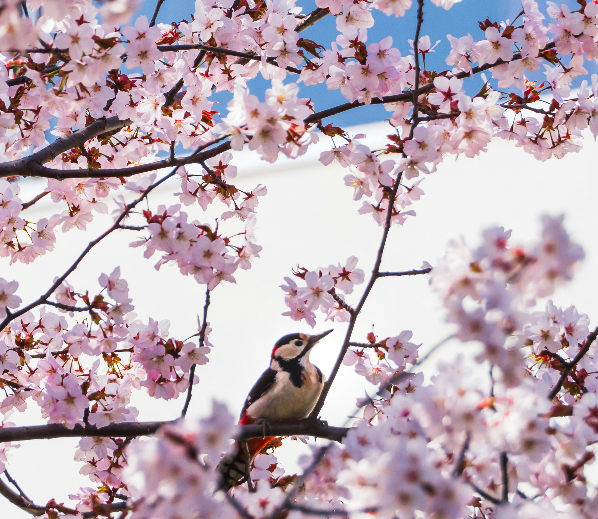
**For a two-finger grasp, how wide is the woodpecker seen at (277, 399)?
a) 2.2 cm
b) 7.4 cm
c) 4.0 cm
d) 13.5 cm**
b

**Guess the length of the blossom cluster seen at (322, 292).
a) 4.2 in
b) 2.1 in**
a

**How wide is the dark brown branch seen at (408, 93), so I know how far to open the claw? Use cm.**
0.8 cm

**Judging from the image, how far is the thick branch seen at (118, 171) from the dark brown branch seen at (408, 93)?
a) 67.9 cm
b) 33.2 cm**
b

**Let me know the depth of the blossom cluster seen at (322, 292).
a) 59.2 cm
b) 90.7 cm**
b

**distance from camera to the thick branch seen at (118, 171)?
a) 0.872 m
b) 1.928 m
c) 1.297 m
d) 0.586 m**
a

